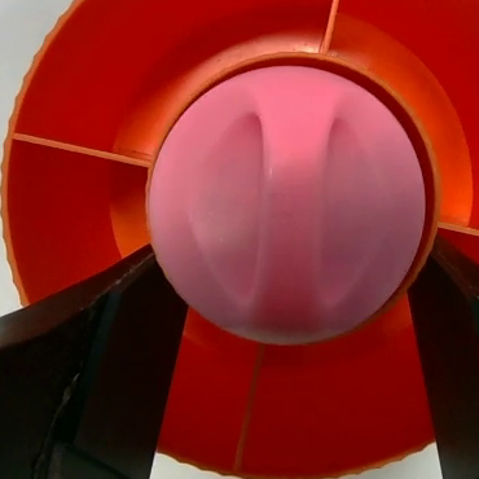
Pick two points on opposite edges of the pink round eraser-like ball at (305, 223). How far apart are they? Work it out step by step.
True size ≈ 5.1 cm
Edge pixels: (189, 107), (386, 303)
Size in pixels = √((386 − 189)² + (303 − 107)²) = 278 px
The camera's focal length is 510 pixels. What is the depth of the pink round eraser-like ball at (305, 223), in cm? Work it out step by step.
Depth = focal length × true size / size in pixels = 510 × 5.1 / 278 = 9.4 cm
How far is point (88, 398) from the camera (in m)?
0.082
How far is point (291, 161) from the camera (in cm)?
8.6
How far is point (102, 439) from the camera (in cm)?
8.8
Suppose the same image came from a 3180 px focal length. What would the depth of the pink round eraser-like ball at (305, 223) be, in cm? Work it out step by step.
Depth = focal length × true size / size in pixels = 3180 × 5.1 / 278 = 58.3 cm
